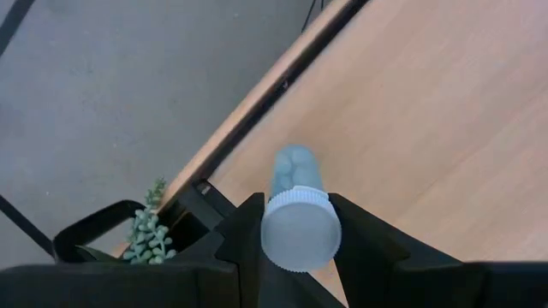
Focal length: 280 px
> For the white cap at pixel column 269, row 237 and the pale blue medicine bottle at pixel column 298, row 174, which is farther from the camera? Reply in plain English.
Given the white cap at pixel column 269, row 237 and the pale blue medicine bottle at pixel column 298, row 174, the farther one from the lens is the pale blue medicine bottle.
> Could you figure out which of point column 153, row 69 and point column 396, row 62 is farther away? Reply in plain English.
Measured from the camera, the farther of point column 153, row 69 and point column 396, row 62 is point column 153, row 69.
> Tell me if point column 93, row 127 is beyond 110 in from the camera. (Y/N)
N.
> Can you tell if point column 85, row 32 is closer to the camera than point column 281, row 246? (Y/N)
N.
